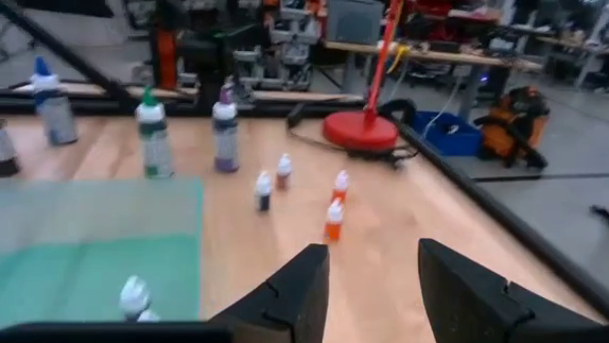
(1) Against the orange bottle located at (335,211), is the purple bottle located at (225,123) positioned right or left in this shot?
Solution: left
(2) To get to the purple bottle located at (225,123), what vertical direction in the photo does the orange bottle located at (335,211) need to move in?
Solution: up
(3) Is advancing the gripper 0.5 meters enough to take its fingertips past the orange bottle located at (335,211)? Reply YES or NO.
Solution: YES.
